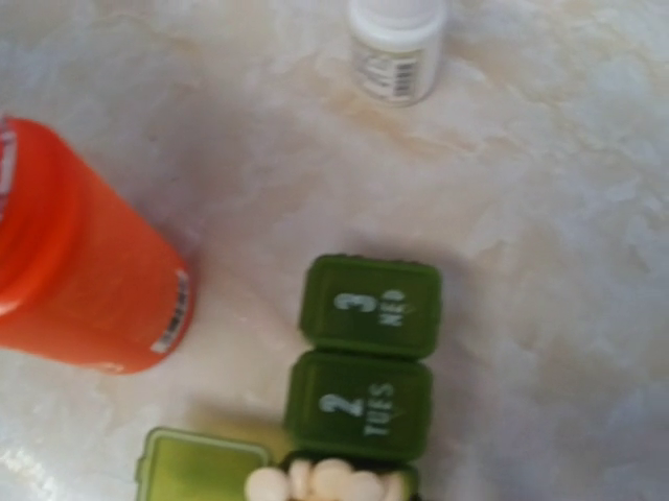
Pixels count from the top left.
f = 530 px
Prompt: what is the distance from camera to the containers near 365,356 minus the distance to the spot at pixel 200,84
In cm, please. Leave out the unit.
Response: -6.3

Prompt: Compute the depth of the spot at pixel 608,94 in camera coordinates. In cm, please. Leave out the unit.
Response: 20.4

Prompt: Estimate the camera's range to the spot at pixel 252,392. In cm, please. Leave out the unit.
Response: 17.6

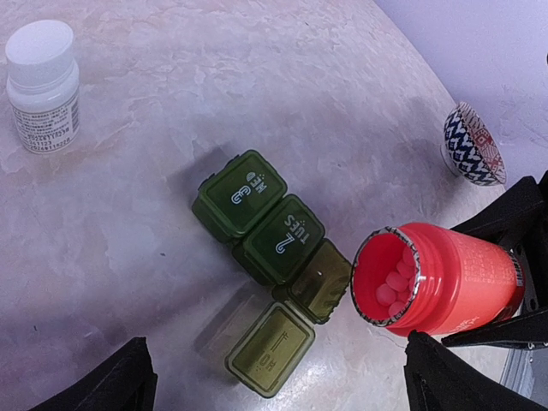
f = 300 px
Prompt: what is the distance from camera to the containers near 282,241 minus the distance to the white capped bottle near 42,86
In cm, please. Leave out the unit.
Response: 5.5

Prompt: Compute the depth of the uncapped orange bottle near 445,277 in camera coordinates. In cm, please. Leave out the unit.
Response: 10.2

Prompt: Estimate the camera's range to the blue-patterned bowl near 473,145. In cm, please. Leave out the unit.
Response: 27.5

